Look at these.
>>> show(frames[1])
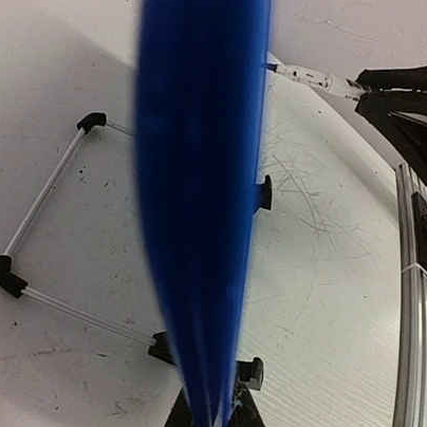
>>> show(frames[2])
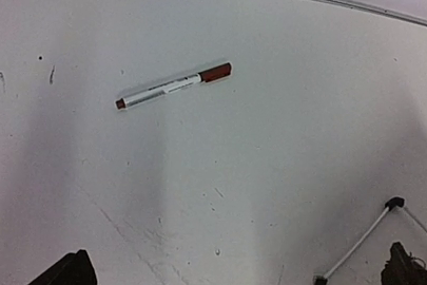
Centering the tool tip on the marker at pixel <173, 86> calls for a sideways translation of 7.6 centimetres left.
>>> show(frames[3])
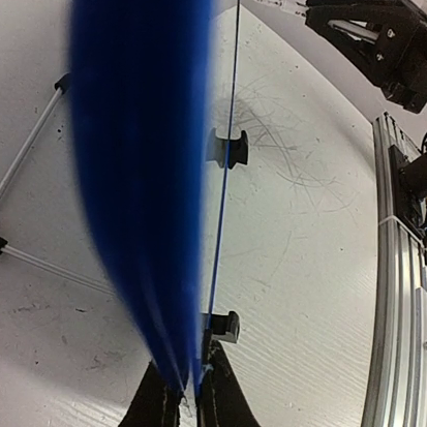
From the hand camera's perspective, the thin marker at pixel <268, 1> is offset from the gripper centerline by 10.2 centimetres up.
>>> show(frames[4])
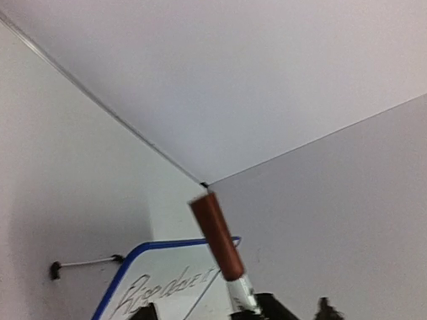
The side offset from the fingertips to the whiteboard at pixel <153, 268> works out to 8.3 centimetres left.
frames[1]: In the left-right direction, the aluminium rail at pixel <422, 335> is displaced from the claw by 23.9 centimetres right.
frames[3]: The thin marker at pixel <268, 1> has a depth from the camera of 24.1 centimetres.
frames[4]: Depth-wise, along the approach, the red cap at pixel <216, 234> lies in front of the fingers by 3.5 centimetres.
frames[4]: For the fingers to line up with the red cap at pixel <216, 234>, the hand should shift 1.0 centimetres left.
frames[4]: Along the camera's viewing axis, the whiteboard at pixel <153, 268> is 25.9 centimetres out.
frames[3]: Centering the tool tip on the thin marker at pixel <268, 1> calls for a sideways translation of 5.7 centimetres right.
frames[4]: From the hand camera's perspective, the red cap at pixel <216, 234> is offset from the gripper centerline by 1.2 centimetres up.
